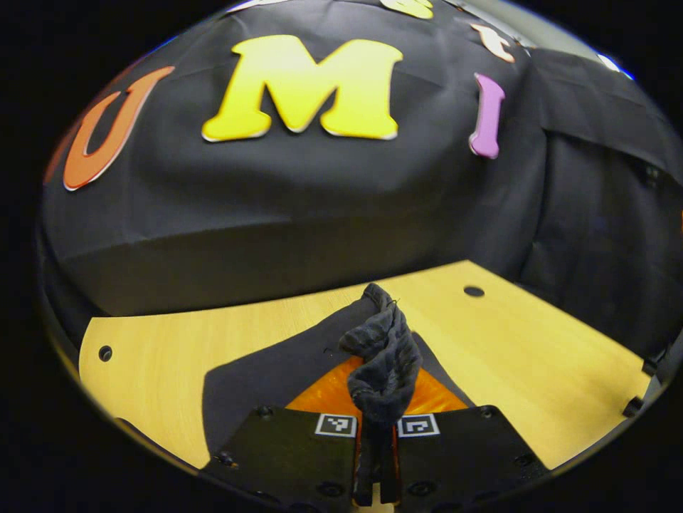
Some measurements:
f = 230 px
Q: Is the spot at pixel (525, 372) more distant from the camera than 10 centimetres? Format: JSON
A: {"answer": true}
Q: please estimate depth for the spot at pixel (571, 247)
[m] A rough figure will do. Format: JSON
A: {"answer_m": 0.44}
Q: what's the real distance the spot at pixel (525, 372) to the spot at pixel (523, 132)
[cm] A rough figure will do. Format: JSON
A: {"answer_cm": 69}
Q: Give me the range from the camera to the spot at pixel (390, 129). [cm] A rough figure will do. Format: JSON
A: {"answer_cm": 36}
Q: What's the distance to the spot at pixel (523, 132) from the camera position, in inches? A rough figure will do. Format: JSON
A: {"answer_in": 16}
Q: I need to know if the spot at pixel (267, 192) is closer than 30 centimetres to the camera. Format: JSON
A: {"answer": false}
